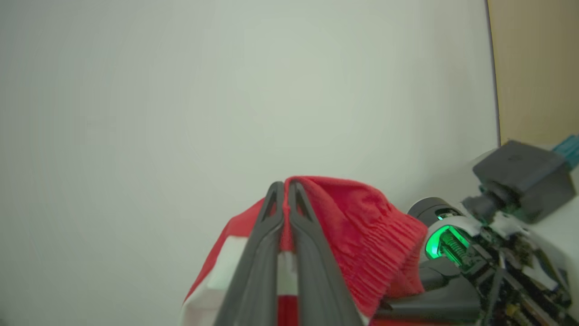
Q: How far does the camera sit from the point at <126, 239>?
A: 62.5 cm from the camera.
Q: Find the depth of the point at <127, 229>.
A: Roughly 62.5 cm from the viewpoint.
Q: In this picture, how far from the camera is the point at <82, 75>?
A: The depth is 55.8 cm.
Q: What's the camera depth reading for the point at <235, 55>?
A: The camera is 54.4 cm from the point at <235, 55>.
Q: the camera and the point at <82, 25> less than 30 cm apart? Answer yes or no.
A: No
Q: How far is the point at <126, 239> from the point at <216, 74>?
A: It comes to 53.3 cm.
